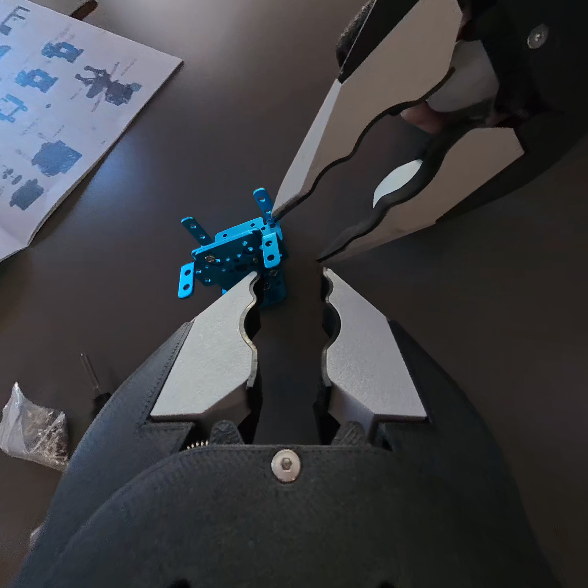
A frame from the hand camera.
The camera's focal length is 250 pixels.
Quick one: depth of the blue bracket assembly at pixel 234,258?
Measured from the camera, the blue bracket assembly at pixel 234,258 is 143 mm away.
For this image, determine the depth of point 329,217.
The camera is separated from point 329,217 by 169 mm.
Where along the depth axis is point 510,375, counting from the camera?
Point 510,375 has a depth from the camera of 132 mm.
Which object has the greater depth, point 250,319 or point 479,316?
Comparing point 479,316 and point 250,319, the more distant object is point 479,316.
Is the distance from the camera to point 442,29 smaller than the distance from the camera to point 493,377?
yes
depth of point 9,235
The depth at point 9,235 is 201 mm.
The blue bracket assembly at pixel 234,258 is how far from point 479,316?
The blue bracket assembly at pixel 234,258 lies at a distance from point 479,316 of about 145 mm.
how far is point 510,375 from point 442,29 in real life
The vector from point 442,29 to point 510,375 has a length of 157 mm.
